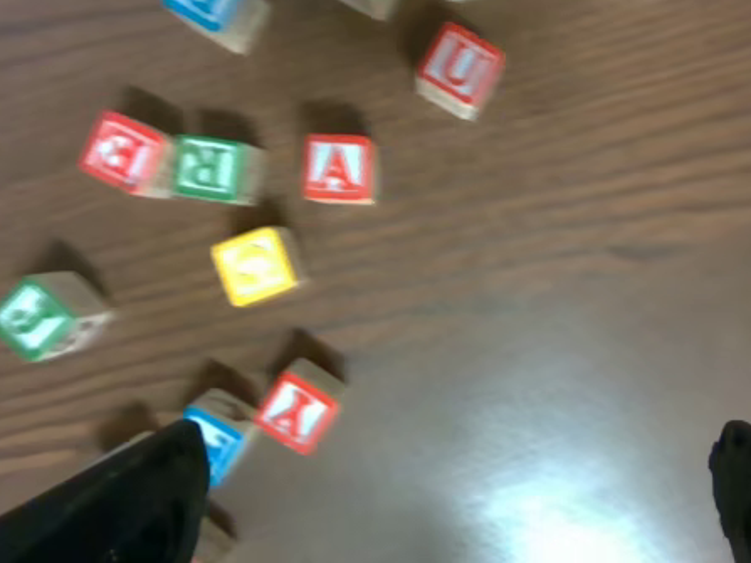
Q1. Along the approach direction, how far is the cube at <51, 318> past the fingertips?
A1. approximately 13.9 centimetres

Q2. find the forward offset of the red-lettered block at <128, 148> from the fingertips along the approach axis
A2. approximately 17.2 centimetres

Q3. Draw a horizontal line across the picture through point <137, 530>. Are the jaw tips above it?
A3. yes

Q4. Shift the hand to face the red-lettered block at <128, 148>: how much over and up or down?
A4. left by 14.8 centimetres, up by 1.0 centimetres

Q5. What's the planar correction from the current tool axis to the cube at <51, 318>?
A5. left by 18.5 centimetres, down by 6.1 centimetres

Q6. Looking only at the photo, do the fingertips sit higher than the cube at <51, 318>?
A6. no

